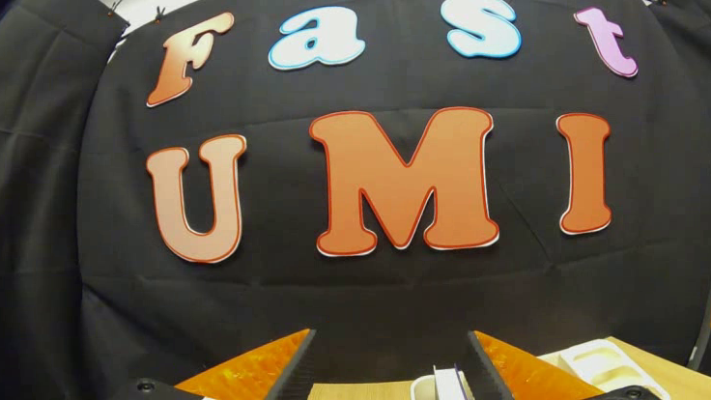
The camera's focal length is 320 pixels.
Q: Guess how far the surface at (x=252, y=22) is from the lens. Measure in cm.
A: 61.7 centimetres, roughly.
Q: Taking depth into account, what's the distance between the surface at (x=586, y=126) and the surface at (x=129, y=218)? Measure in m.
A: Close to 1.153 metres.
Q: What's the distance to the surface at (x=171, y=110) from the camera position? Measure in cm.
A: Its depth is about 65.4 centimetres.
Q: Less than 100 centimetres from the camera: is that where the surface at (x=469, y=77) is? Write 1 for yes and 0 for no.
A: 1
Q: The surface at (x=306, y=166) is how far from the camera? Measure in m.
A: Its depth is about 0.603 metres.
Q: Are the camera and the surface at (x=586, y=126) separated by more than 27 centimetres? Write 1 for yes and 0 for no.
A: 1
